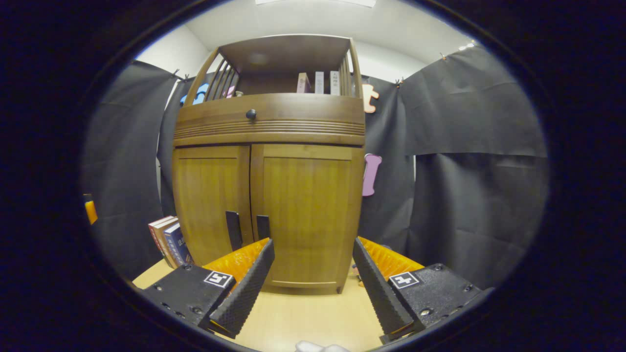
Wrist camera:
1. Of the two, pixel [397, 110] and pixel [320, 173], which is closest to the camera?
Pixel [320, 173]
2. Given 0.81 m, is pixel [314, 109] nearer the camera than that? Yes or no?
Yes
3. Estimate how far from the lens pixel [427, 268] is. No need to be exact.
0.07 m
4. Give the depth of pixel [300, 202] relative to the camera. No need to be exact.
0.37 m
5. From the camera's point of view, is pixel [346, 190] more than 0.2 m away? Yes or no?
Yes
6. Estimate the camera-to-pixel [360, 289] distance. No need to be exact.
0.46 m
